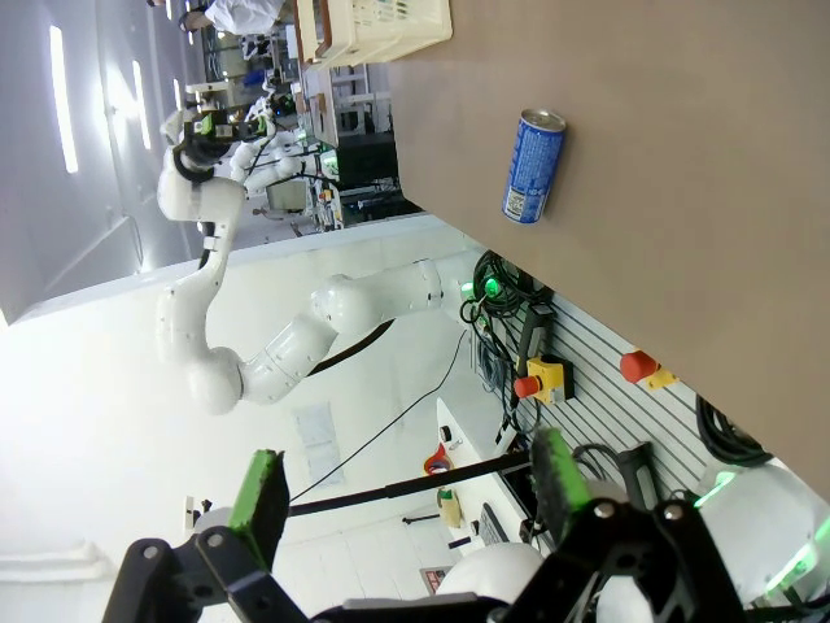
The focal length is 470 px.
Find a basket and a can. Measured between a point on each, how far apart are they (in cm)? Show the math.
Basket: pixel (376, 26), depth ≈ 60.6 cm
Can: pixel (533, 165), depth ≈ 48.8 cm
Offset across the image ≈ 32.9 cm
Depth offset = 60.6 - 48.8 = 11.8 cm
Distance = √(offset across the image² + depth offset²) = √(32.9² + 11.8²) = 35.0 cm
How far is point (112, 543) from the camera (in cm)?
212.7
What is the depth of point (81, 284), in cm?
247.3
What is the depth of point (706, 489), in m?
0.503
